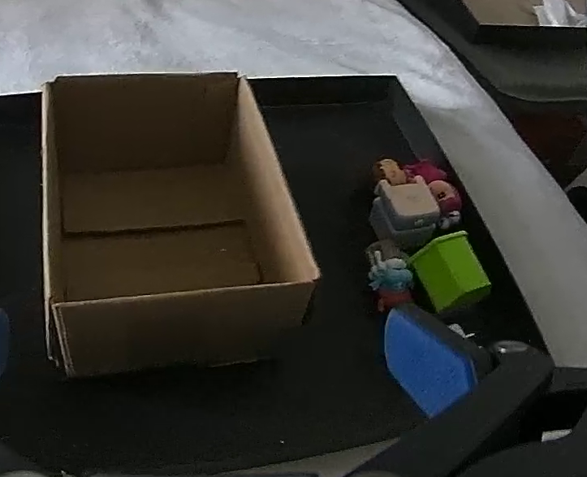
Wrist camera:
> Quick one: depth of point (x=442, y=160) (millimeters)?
About 516 millimeters.
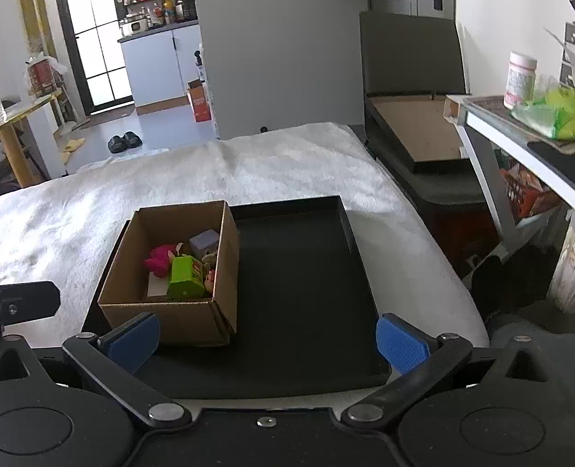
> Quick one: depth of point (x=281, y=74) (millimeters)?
About 1597 millimeters.
